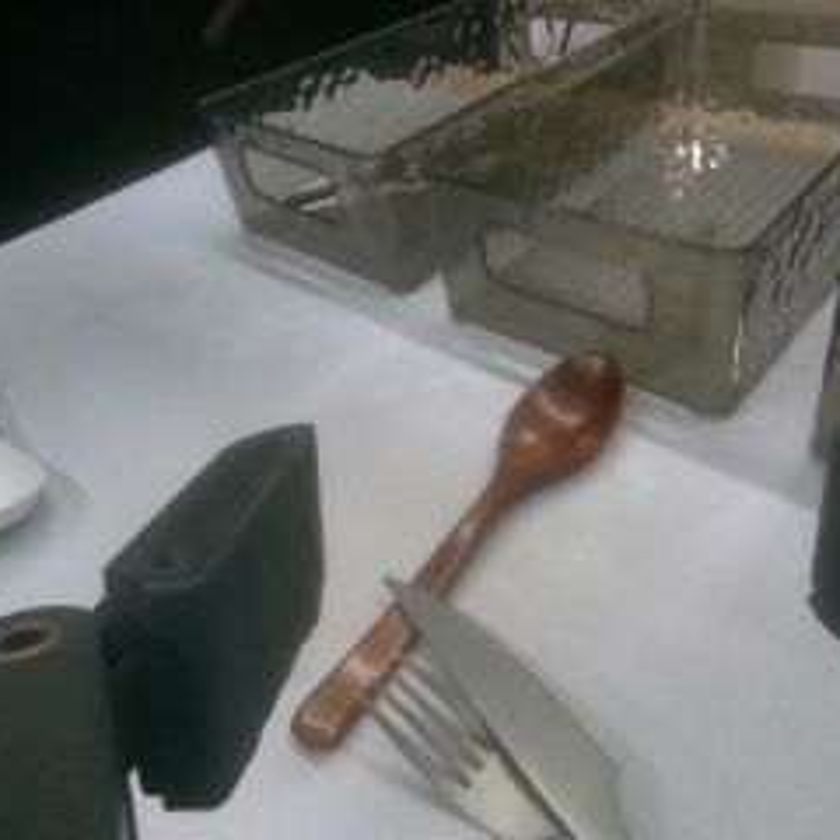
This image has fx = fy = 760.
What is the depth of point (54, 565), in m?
0.289
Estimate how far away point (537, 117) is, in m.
0.382
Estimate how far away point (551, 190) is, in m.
0.413
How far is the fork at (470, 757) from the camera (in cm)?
20.5
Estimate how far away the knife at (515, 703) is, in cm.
21.4
